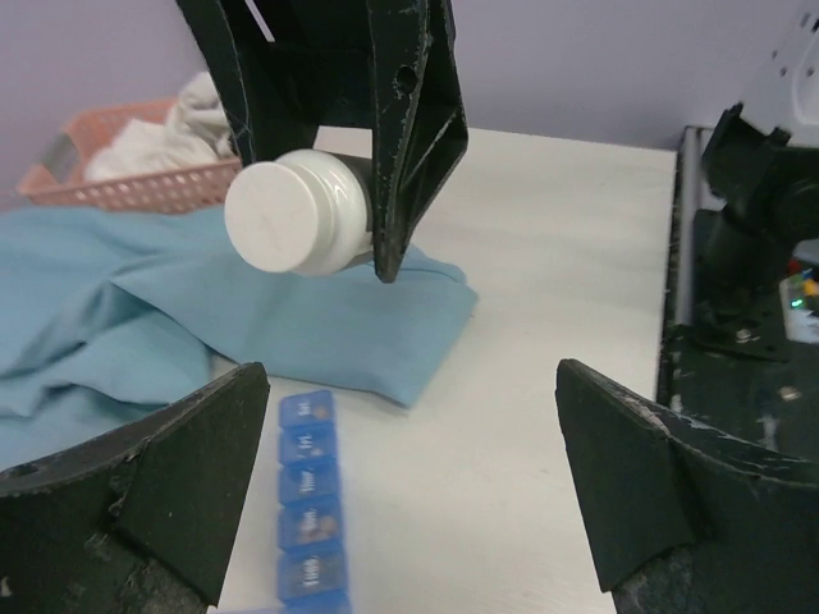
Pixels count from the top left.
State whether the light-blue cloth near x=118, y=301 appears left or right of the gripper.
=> left
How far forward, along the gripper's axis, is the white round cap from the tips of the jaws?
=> 2.2 inches
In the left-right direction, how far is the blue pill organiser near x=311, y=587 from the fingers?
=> left: 2.2 inches
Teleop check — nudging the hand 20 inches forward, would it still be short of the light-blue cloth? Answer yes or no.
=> no
